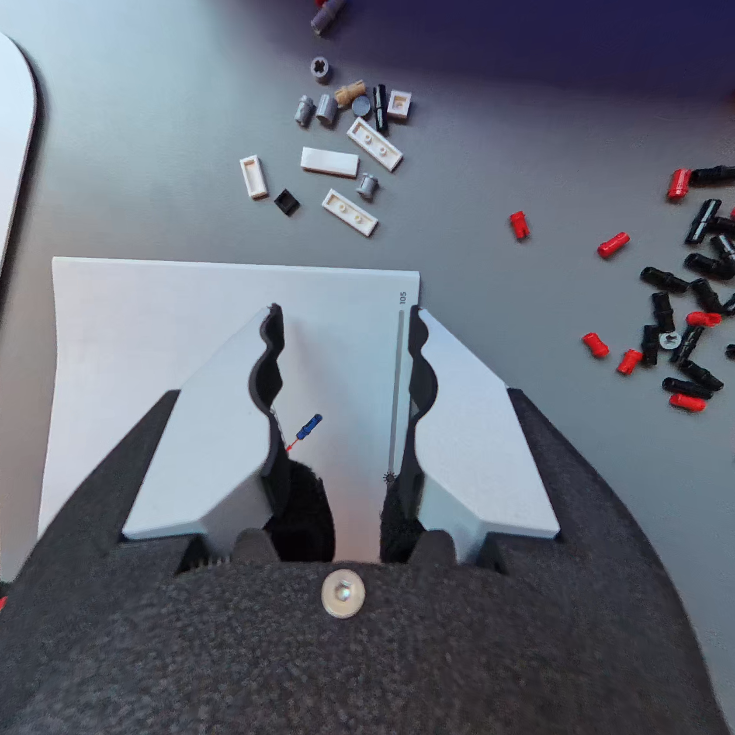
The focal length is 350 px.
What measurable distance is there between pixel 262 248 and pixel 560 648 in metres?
0.157

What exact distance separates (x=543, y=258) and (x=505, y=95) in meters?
0.066

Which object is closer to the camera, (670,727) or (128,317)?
(670,727)

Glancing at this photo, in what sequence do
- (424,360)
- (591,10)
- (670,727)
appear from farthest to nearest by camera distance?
(591,10) > (424,360) > (670,727)

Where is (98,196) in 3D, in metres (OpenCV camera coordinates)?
(-0.126, -0.080, 0.154)

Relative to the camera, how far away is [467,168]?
0.142 meters

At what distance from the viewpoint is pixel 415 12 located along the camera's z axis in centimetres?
13.2

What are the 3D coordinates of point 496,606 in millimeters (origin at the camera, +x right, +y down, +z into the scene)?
(18, 33, 52)

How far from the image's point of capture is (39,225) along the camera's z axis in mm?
158

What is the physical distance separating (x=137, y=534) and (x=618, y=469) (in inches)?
7.19

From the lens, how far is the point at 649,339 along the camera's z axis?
5.81 inches

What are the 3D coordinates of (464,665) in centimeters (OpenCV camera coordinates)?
(1.2, 3.6, 4.6)

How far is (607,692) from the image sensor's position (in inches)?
1.77

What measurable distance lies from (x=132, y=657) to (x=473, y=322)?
145 mm

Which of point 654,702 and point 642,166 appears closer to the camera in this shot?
point 654,702

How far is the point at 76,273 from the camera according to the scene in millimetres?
160

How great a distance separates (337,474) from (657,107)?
7.71 inches

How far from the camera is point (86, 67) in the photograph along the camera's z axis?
14.3cm

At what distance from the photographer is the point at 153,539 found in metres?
0.060

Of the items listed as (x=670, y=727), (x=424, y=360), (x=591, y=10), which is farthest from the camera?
(x=591, y=10)

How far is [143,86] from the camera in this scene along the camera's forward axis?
143 millimetres

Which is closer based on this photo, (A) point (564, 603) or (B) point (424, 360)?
(A) point (564, 603)

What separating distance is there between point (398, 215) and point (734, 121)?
127mm
